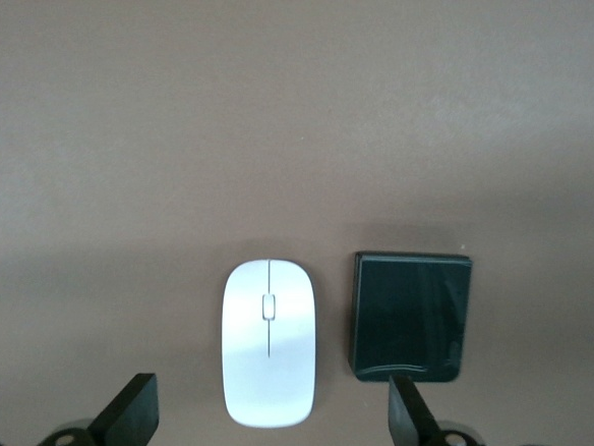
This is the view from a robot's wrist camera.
Q: In this wrist-cam shot, should you move up or down to point straight at the mouse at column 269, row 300?
A: up
Q: How much more must the gripper move forward for its fingers to be level with the mouse?
A: 7.0 centimeters
Q: Find the left/right offset of the mouse relative to the tips of the gripper.
A: left 0.7 centimeters
